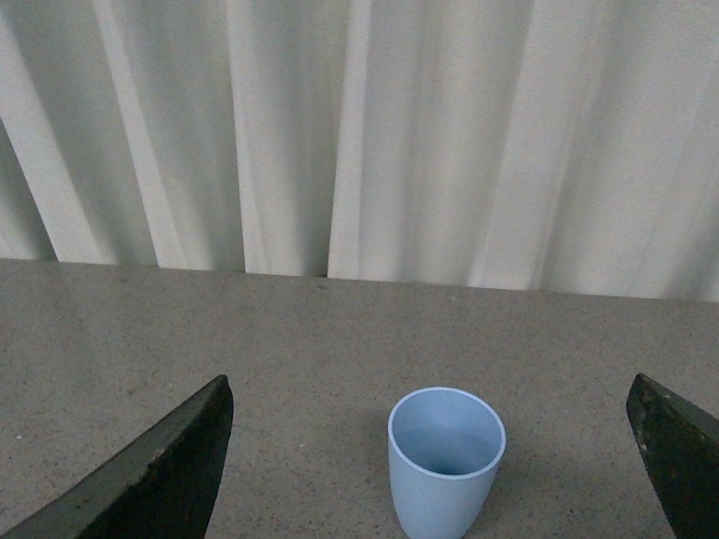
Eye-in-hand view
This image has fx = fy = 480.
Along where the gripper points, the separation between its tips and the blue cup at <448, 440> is 0.190m.
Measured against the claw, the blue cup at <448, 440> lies right.
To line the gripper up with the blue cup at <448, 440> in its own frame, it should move 0.045m right and 0.221m down.
